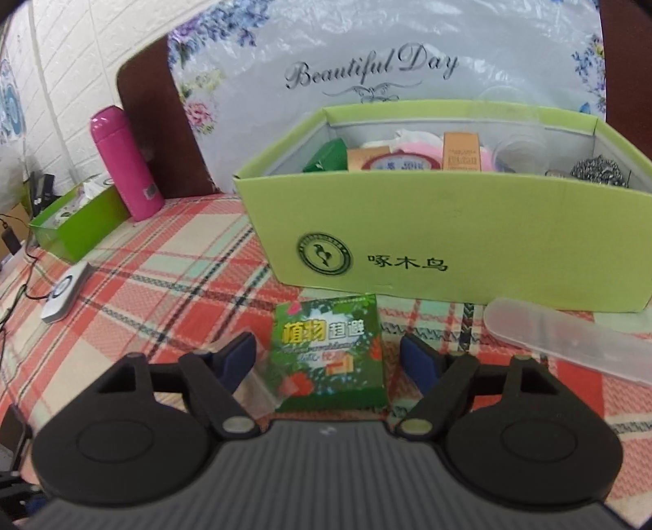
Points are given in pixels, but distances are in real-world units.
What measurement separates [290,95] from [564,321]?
314mm

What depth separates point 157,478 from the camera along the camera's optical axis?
36 mm

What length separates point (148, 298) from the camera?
247 mm

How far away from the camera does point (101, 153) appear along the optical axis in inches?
13.78

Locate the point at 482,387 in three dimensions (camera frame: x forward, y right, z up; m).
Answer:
(0.080, 0.048, -0.038)

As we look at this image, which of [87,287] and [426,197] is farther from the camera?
[87,287]

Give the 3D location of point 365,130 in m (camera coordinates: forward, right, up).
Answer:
(0.271, 0.038, 0.128)

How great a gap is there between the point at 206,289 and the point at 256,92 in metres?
0.218

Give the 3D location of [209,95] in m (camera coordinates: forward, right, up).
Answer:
(0.308, -0.143, 0.205)

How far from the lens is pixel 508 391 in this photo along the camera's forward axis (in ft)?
0.212

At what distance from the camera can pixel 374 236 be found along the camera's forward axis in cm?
16.2

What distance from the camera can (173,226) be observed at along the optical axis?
351mm

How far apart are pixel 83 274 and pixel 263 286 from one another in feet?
0.891

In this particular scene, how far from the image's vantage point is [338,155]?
0.251 metres

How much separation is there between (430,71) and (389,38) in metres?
0.048

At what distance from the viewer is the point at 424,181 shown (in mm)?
129

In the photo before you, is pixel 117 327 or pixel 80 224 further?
pixel 80 224

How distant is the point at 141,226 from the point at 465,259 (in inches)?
16.69

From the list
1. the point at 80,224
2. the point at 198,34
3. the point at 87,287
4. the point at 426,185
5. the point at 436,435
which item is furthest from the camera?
the point at 80,224

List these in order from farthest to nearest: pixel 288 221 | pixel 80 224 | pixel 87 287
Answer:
1. pixel 80 224
2. pixel 87 287
3. pixel 288 221

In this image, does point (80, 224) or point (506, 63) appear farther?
point (80, 224)

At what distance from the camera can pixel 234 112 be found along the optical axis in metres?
0.316

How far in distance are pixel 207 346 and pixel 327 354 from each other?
10.3 centimetres
